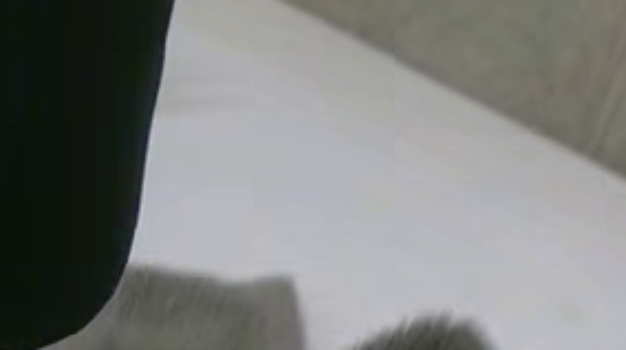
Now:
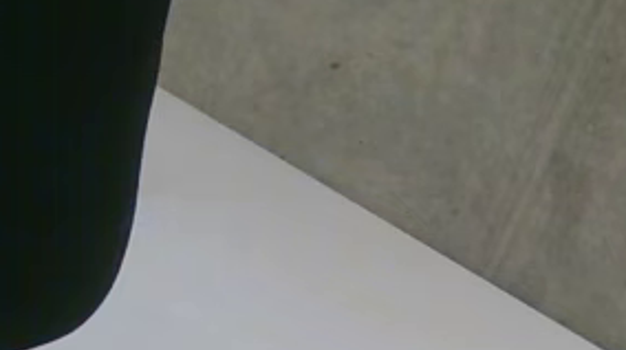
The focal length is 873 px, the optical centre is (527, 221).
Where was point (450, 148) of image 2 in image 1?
[544, 22]
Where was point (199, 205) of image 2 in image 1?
[295, 85]
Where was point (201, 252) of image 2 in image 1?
[303, 125]
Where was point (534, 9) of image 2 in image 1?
out of view
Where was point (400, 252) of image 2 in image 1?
[497, 129]
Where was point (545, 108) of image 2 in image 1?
out of view
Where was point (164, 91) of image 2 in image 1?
out of view
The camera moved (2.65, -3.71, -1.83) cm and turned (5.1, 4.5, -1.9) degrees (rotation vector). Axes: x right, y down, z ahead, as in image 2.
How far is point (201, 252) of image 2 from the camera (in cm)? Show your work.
Same point in image 1: (303, 125)
Lens distortion: small
Without the rotation = (303, 125) rotated by (-5.1, -4.5, 1.9) degrees = (232, 193)
Disparity in y = 193 - 252 = -59 px
Pixels from centre = 193 - 221 = -28 px
Depth = (focal length * move down - pixels from centre * move ahead) / disparity = (873 * (-3.71) - (-28) * (-1.83)) / (-59) = (-3238.83 - 51.24) / (-59) = -3290.07 / (-59) = 55.8 cm
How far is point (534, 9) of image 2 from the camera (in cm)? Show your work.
Same point in image 1: out of view, so can't triangulate
Depth ~ 68.0 cm
